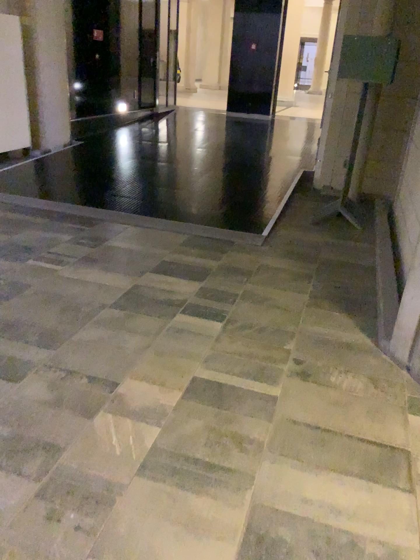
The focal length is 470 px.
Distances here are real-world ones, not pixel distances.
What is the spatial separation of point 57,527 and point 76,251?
2.59 meters

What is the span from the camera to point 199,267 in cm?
374

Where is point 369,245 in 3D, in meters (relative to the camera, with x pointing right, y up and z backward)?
(1.50, 0.27, -4.34)

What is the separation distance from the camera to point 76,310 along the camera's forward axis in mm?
2969

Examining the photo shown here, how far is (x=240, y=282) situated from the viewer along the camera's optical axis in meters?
3.52

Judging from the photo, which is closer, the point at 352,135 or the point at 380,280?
the point at 380,280

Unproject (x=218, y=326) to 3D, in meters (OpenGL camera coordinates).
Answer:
(0.06, -0.32, -2.90)

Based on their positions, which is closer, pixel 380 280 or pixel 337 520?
pixel 337 520

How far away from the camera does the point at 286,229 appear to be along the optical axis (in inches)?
185

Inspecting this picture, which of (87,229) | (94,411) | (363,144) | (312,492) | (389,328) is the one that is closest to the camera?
(312,492)

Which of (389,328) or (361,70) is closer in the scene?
(389,328)

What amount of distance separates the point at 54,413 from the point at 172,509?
732 mm

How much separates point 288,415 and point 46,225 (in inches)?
126

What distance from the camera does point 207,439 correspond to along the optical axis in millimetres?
2004

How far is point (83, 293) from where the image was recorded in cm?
320

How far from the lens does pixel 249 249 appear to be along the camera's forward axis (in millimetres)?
4156

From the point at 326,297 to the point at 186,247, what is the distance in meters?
1.36

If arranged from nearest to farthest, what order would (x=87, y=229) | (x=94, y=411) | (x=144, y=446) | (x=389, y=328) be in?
1. (x=144, y=446)
2. (x=94, y=411)
3. (x=389, y=328)
4. (x=87, y=229)

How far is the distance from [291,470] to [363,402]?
610mm

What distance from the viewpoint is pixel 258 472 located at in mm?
1860

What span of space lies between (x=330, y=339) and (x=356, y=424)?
750 millimetres

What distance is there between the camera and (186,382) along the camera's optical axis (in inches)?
93.0

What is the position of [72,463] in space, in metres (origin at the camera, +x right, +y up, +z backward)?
(-0.54, -0.75, -1.84)
